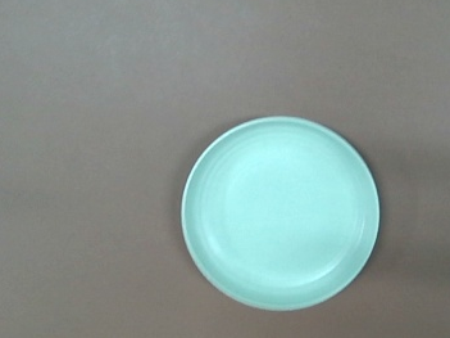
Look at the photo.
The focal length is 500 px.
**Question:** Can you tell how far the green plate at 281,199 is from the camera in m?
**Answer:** 0.519

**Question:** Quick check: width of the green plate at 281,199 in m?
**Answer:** 0.198

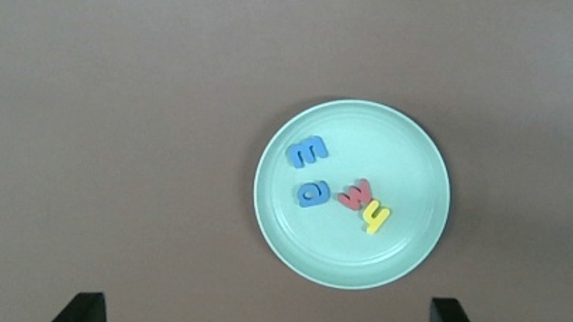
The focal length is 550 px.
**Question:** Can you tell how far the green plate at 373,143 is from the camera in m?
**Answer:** 0.572

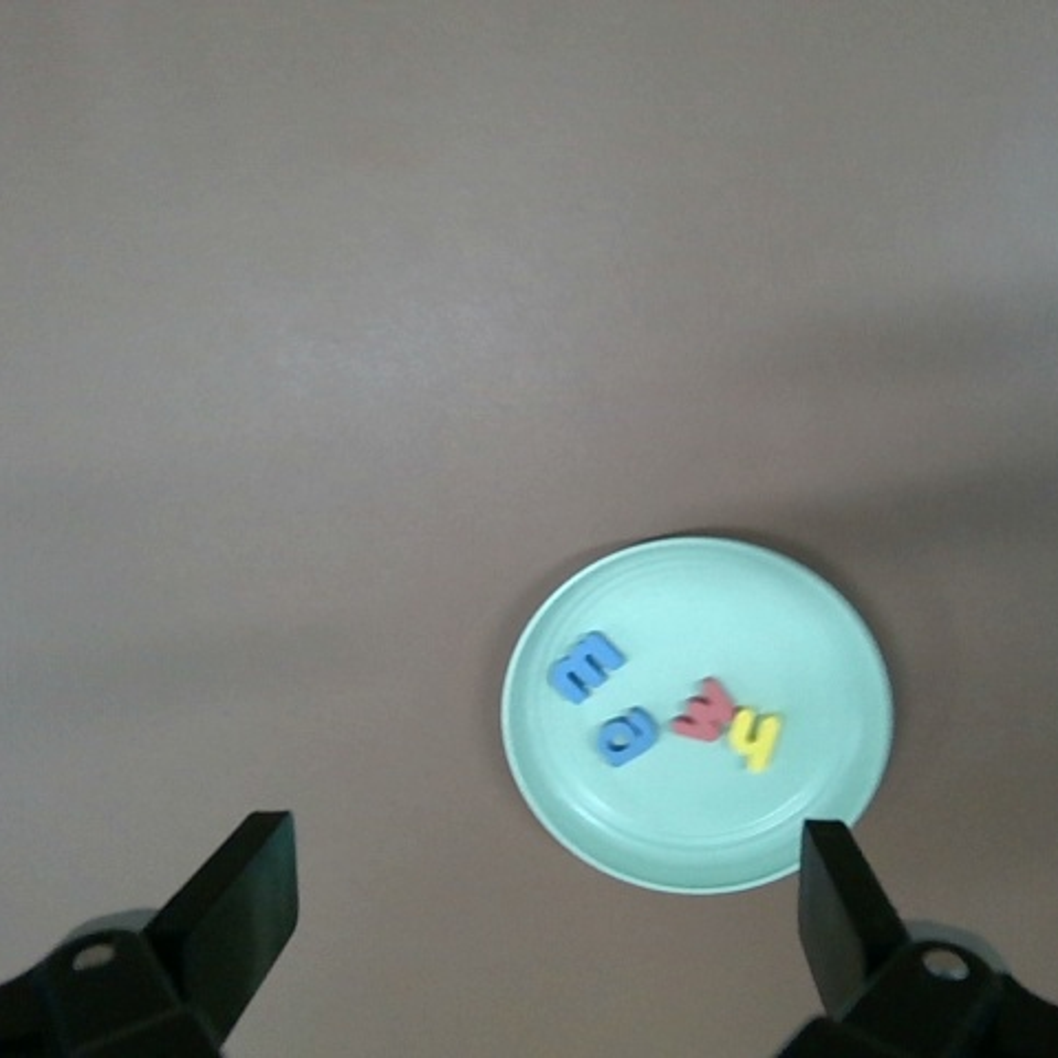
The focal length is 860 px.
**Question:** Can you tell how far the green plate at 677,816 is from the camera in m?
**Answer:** 0.479

